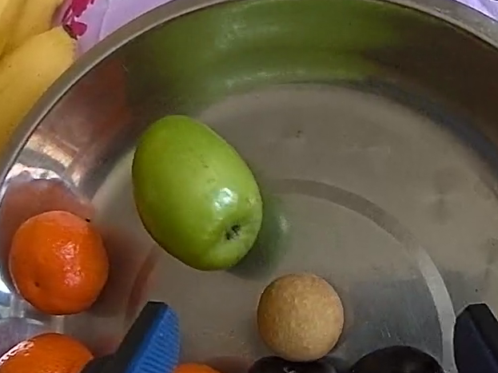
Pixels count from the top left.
Query: To grasp the green apple @ <198, 197>, what opening width is needed?
Result: Roughly 4.9 cm
